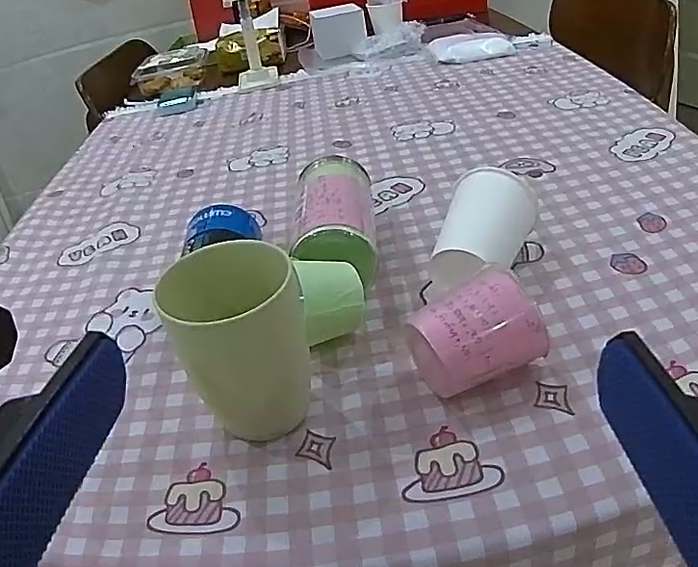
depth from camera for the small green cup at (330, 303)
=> 15.4 inches
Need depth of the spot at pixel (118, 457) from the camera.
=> 13.9 inches
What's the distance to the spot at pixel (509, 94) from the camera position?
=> 30.1 inches
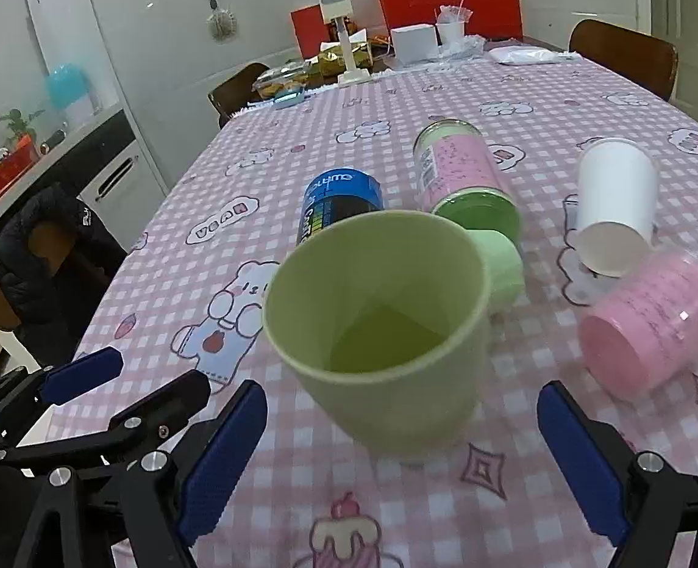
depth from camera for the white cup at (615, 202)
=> 7.5 inches
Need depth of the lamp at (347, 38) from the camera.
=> 27.6 inches
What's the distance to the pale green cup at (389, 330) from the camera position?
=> 6.9 inches
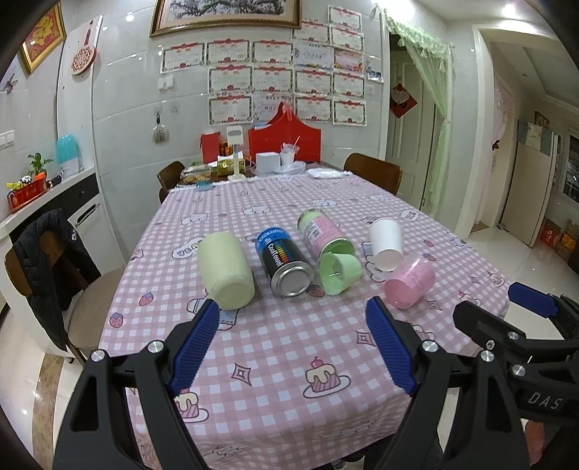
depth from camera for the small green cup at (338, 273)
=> 12.5 inches
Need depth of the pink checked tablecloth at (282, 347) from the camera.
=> 9.9 inches
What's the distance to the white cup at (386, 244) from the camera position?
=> 14.3 inches
